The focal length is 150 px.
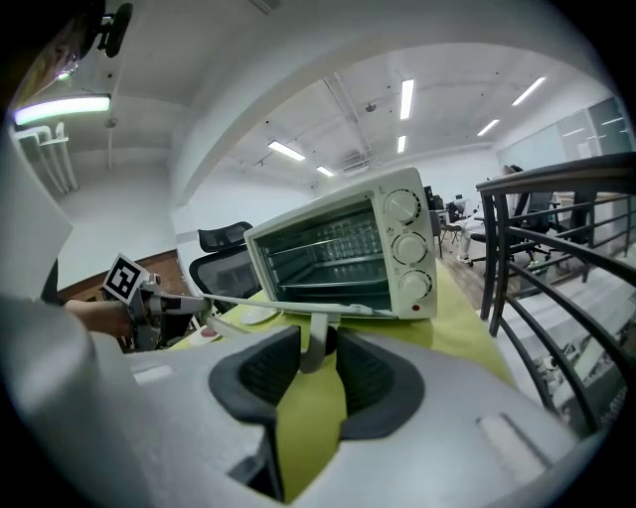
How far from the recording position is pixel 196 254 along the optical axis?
2.240 metres

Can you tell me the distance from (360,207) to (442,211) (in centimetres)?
297.4

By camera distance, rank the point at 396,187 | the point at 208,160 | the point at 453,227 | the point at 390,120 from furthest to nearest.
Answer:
1. the point at 390,120
2. the point at 453,227
3. the point at 208,160
4. the point at 396,187

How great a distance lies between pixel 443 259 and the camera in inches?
83.05

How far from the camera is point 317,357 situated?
0.096m

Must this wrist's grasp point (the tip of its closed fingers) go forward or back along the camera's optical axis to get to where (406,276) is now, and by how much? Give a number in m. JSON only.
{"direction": "forward", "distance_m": 0.113}

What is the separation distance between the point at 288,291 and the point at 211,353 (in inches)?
15.61

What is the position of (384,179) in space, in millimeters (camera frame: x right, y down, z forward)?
(95, -110, 199)

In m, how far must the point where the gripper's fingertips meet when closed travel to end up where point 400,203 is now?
0.190

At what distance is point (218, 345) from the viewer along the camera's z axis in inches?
2.59

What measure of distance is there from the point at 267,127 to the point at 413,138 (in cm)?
445.1

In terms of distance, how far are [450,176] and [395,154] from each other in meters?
2.114

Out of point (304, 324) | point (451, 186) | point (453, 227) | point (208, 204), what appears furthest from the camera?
point (451, 186)

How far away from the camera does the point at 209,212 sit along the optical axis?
2.479 metres

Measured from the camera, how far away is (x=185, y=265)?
6.741 ft

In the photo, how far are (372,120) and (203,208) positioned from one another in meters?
4.421

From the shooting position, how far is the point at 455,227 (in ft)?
5.227

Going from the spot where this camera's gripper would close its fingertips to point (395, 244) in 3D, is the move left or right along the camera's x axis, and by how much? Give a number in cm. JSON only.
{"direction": "right", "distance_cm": 12.3}

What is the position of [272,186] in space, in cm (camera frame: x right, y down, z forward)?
(-135.2, -193.2, 398.8)

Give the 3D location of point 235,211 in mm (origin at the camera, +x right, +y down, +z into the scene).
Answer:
(-1871, -911, 2984)

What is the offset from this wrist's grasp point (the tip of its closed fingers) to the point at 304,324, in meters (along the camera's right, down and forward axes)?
(-0.032, 0.133, 0.255)

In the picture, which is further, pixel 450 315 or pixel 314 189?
pixel 314 189

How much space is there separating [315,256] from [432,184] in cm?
587.9

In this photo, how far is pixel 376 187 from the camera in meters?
0.207

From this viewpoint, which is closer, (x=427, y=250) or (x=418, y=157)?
(x=427, y=250)

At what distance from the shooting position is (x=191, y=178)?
1.488 m

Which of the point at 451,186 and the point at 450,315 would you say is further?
the point at 451,186
